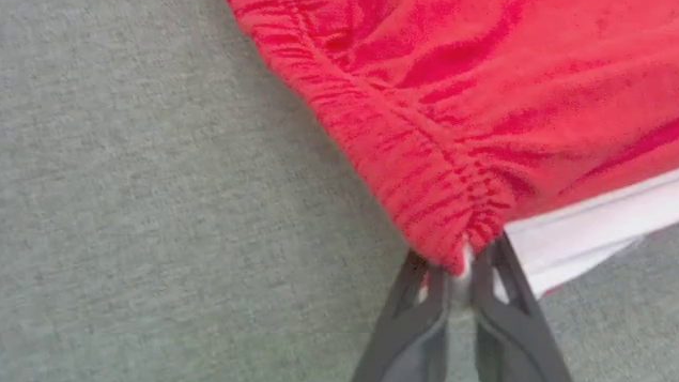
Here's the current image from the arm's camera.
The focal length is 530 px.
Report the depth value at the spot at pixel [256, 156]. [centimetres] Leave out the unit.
16.5
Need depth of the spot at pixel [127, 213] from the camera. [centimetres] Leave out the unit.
15.9
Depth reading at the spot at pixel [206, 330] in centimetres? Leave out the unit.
15.1
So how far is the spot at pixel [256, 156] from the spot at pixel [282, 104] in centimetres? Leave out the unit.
1.9
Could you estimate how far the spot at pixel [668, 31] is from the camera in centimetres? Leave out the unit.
16.3
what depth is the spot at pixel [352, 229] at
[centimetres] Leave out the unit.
16.0
